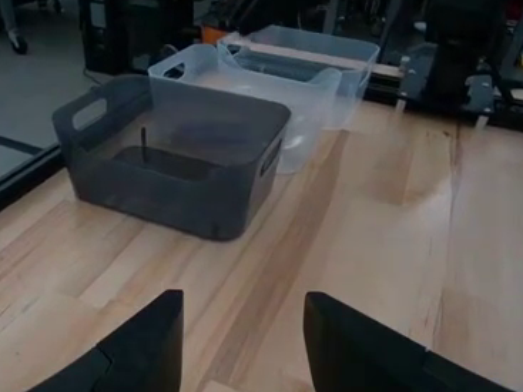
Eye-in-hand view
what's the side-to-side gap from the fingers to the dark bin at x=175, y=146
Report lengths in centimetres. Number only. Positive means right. -4.8
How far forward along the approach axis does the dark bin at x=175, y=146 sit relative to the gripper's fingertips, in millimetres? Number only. 429
